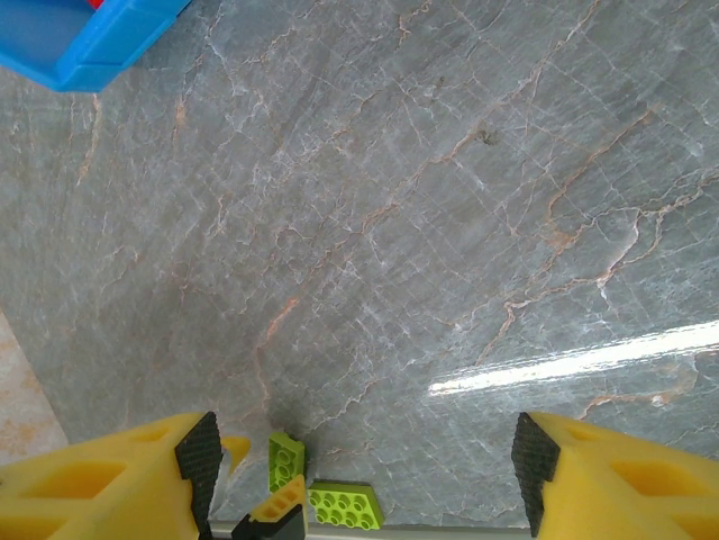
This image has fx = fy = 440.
### Where in the image do you see a blue bin, and how far from the camera (in mm)? Answer in JSON.
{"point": [91, 39], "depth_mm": 278}

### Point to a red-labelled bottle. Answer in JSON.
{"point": null}

